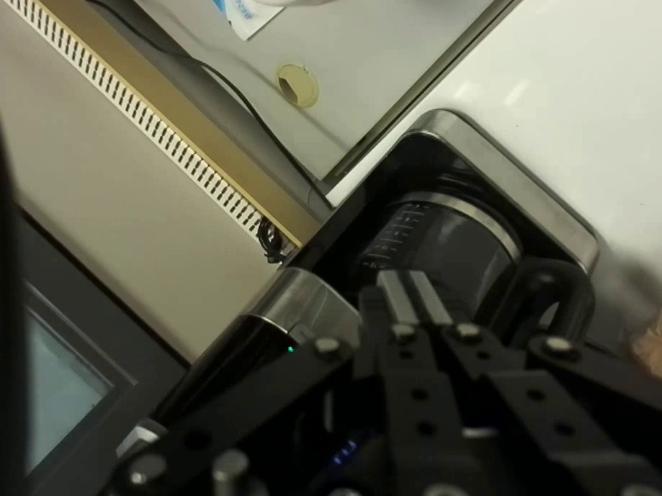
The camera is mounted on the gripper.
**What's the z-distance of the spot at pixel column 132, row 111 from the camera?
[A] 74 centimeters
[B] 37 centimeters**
[A] 74 centimeters

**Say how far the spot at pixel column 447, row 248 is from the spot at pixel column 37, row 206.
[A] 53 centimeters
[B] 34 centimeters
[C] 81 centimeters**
[A] 53 centimeters

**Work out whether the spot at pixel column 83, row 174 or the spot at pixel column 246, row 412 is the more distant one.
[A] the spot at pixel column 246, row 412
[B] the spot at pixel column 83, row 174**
[B] the spot at pixel column 83, row 174

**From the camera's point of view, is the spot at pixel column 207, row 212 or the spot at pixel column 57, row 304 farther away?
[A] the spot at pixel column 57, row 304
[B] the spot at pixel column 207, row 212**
[B] the spot at pixel column 207, row 212

